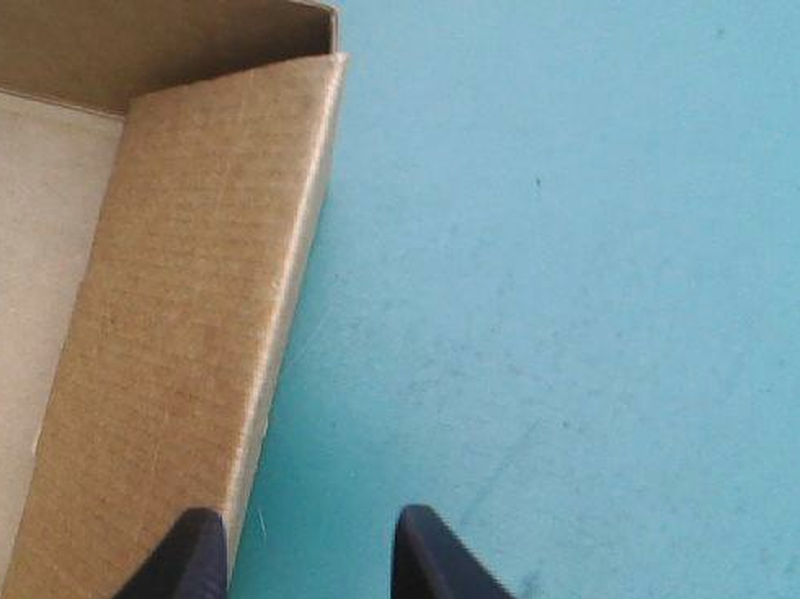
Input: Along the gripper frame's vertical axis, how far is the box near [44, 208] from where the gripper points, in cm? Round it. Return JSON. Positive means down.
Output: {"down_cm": -2}
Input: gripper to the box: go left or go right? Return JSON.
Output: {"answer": "left"}
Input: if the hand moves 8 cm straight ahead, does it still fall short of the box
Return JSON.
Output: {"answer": true}
